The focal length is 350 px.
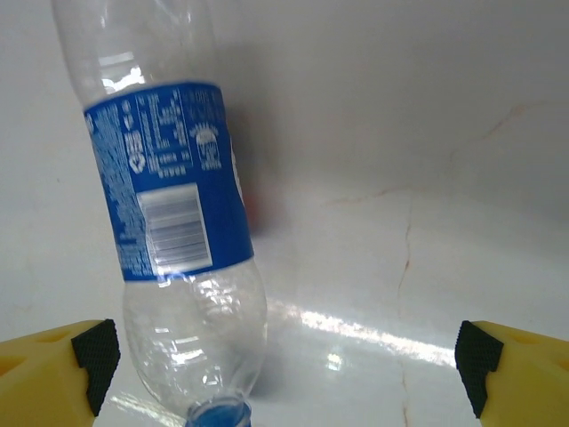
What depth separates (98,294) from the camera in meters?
0.226

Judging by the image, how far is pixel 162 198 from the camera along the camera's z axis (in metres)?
0.136

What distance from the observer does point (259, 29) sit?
0.168 m

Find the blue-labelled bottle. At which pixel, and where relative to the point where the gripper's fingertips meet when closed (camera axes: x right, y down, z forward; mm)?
[169, 222], offset (-46, -30, 43)

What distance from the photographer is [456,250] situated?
148 millimetres

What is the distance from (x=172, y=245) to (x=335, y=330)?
8.9cm

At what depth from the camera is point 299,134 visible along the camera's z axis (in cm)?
16.7

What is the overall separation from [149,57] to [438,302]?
0.162 m

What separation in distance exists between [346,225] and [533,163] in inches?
3.09

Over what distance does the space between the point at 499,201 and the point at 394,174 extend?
0.043 m

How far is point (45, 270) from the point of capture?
241mm

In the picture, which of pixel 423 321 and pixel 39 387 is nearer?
pixel 39 387

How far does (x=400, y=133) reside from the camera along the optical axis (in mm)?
151

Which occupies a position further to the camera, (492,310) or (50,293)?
(50,293)

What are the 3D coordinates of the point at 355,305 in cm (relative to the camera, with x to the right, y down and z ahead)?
(3.4, 4.4, 16.6)

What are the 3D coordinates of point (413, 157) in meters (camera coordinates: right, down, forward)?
(0.057, -0.024, 0.150)

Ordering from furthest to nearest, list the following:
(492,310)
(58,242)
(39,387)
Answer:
(58,242)
(492,310)
(39,387)

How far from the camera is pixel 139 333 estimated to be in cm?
14.5

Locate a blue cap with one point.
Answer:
(219,416)
